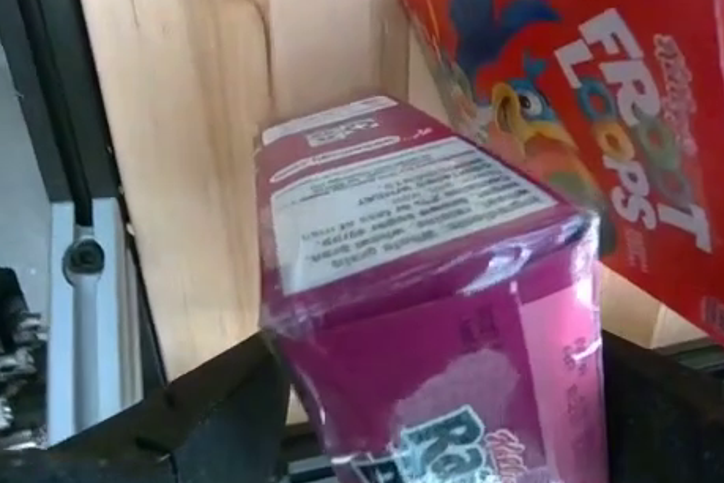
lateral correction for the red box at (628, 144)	right
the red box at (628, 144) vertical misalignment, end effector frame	42 mm up
